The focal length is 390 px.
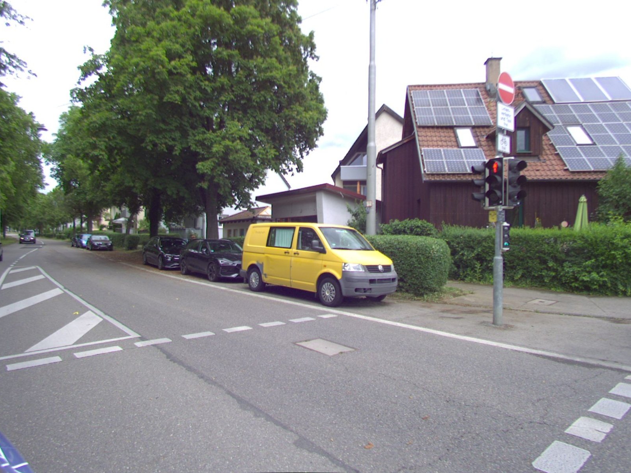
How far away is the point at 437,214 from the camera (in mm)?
15708

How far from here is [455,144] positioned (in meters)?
16.9

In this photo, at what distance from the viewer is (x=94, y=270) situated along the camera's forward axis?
16.4m

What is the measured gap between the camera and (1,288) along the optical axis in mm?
10706

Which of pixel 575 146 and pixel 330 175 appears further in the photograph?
pixel 330 175

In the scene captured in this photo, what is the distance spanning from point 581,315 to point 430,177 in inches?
314

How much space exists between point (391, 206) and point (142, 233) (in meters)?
39.5

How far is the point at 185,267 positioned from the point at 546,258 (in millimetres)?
12625

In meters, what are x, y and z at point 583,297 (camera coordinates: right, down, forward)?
(7.14, 1.58, 10.81)

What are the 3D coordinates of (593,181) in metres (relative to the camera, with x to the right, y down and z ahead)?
(10.48, -2.01, 15.29)

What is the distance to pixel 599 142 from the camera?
16.2 meters

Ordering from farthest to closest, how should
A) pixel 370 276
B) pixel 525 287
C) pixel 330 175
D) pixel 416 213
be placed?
pixel 330 175 → pixel 416 213 → pixel 525 287 → pixel 370 276

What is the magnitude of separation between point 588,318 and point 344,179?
2661 cm

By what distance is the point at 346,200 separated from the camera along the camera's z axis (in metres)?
21.8

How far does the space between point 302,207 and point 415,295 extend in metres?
13.1

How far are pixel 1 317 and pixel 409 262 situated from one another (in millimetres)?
9043

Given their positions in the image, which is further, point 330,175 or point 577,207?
point 330,175

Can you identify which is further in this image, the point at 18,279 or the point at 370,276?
the point at 18,279

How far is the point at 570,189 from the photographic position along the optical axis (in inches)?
605

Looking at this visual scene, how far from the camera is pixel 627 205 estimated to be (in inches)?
517

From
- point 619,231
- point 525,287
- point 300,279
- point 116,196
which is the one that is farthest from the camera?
point 116,196

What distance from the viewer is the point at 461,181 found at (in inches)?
606

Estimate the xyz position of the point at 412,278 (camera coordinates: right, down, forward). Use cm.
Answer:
(261, 111, 1070)
